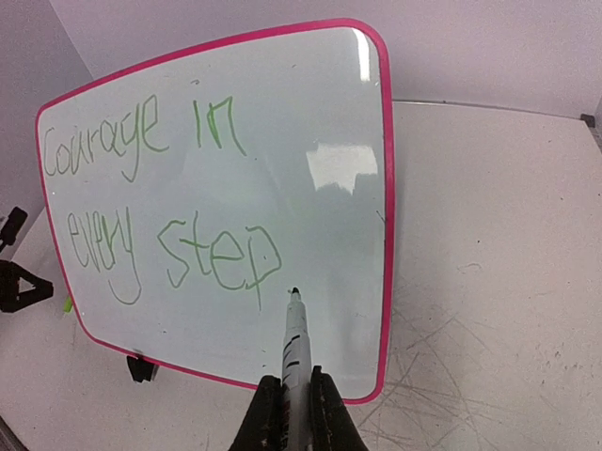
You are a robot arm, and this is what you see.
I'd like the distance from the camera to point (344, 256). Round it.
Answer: 8 inches
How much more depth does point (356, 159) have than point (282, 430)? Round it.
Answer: 4 inches
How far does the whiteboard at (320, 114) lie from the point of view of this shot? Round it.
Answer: 7 inches
